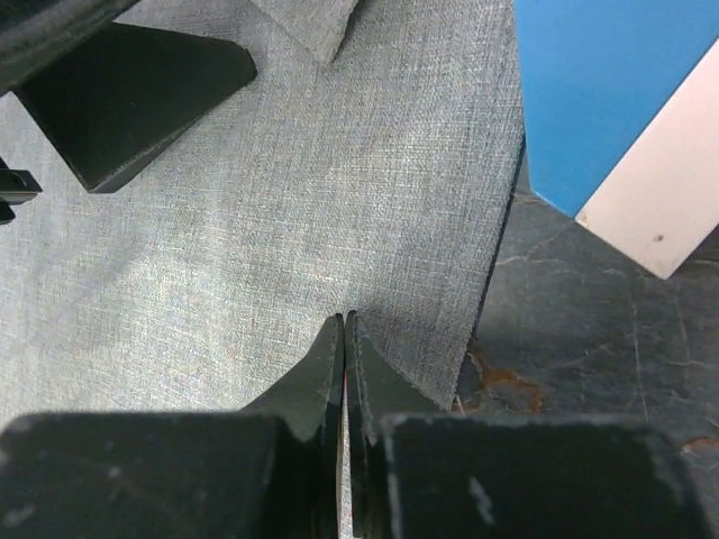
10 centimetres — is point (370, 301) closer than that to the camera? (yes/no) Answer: No
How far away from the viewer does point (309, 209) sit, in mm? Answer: 165
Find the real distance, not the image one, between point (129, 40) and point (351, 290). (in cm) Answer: 11.5
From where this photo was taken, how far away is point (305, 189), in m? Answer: 0.165
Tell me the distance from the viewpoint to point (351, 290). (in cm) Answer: 15.6
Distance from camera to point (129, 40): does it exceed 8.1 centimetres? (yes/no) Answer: Yes
